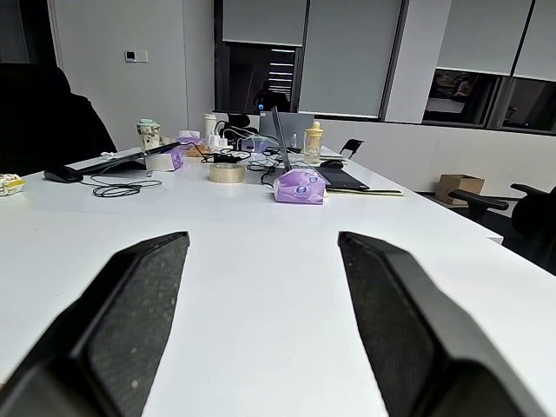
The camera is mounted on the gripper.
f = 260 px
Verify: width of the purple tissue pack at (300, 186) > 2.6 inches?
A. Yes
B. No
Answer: A
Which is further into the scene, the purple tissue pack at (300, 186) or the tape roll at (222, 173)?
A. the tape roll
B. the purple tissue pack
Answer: A
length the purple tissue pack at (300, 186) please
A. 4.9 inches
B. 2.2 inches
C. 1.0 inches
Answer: A
